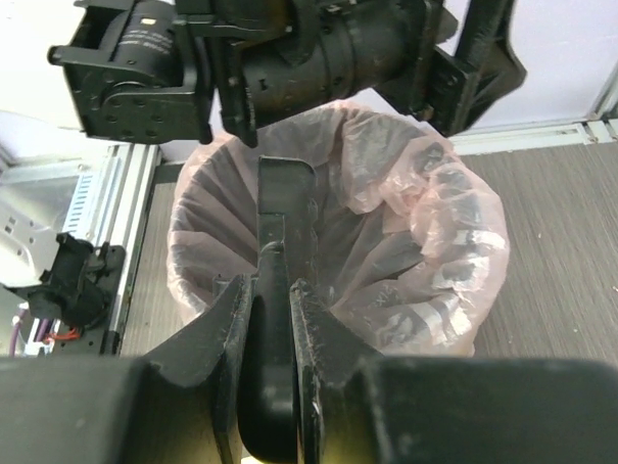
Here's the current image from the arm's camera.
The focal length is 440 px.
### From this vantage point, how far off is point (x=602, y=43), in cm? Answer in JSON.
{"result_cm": 61.8}

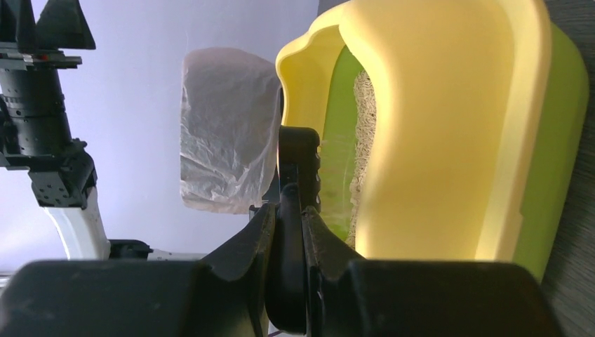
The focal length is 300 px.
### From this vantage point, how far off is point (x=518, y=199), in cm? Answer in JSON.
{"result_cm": 14.5}

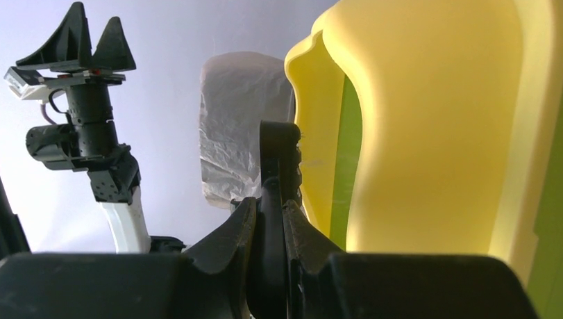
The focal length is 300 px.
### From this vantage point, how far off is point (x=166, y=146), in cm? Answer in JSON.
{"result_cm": 87.3}

